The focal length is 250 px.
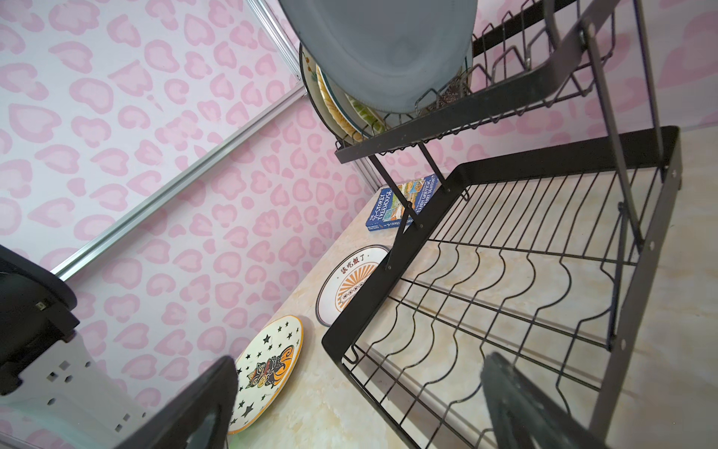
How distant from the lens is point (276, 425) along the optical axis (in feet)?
1.341

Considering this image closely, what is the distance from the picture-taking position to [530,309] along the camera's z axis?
0.967ft

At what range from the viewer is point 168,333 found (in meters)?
0.643

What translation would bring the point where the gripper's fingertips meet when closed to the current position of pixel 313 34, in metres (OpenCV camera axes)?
(-0.038, -0.210, 0.129)

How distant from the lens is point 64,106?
54.0 centimetres

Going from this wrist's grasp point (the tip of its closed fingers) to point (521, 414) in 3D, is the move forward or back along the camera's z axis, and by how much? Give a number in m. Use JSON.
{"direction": "back", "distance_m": 0.025}

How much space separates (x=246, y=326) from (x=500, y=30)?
2.729ft

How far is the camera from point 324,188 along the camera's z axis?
2.832ft

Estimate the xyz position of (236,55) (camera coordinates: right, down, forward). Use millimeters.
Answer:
(-340, -449, 710)

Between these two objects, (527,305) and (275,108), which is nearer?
(527,305)

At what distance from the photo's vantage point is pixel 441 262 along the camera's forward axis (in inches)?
16.70

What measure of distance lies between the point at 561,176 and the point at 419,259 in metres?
0.247

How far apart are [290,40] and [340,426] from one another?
89.3cm

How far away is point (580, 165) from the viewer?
1.161ft

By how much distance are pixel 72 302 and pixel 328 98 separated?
1.114ft

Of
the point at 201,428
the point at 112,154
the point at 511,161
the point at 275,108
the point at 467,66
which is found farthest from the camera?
the point at 275,108

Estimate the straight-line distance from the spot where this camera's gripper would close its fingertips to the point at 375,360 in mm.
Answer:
307

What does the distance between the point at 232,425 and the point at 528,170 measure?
0.653 m

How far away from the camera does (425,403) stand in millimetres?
293

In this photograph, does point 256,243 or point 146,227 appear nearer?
point 146,227

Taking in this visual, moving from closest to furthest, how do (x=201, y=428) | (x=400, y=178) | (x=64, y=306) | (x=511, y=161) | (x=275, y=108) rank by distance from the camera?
1. (x=201, y=428)
2. (x=64, y=306)
3. (x=511, y=161)
4. (x=275, y=108)
5. (x=400, y=178)

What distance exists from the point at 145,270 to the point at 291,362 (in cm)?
43.9

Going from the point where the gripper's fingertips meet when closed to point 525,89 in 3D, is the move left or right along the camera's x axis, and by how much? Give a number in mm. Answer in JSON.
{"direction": "right", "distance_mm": 99}

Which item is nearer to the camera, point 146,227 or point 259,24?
point 146,227

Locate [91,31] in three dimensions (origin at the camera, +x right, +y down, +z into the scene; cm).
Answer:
(-59.0, -40.3, 55.8)

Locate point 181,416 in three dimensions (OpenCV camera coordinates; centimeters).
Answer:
(-4.7, 4.8, 6.8)

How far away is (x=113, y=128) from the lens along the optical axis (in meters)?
0.581
